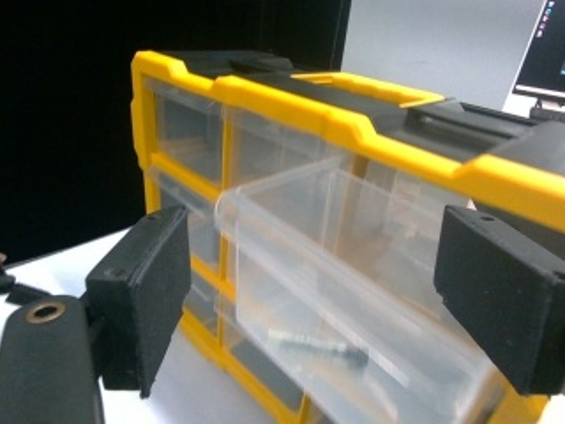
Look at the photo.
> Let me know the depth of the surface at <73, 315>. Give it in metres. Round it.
~0.06 m
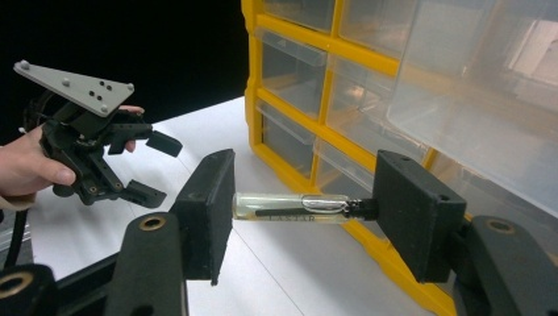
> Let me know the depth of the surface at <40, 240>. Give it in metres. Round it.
~0.33 m
